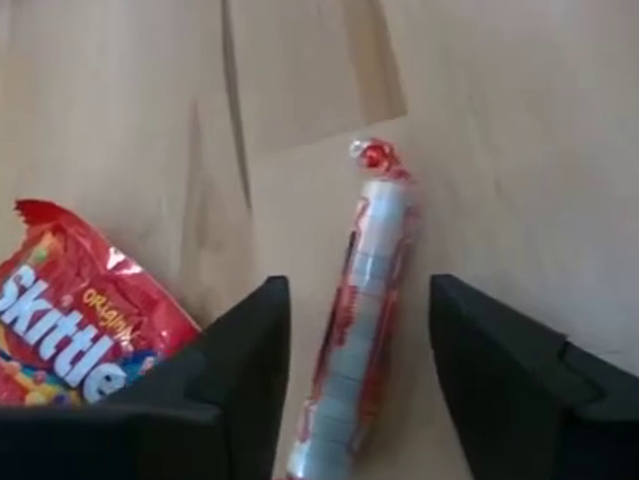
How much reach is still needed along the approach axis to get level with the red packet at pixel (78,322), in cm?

1.3

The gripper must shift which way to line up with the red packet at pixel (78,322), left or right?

left

